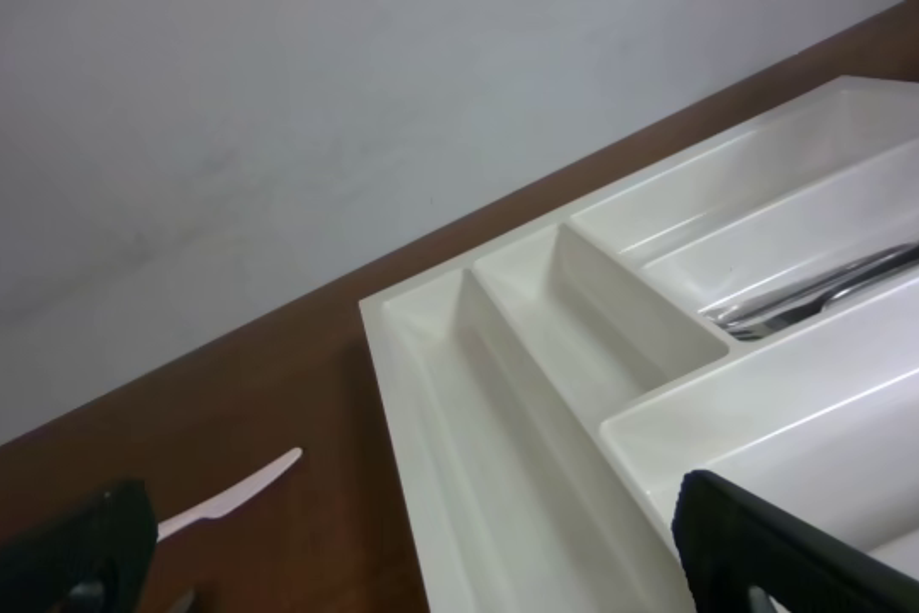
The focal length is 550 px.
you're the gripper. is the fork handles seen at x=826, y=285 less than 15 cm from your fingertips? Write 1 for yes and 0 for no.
0
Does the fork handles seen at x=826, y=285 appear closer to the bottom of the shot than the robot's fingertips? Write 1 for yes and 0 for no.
0
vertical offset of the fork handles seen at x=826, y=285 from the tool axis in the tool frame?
down 6.1 cm
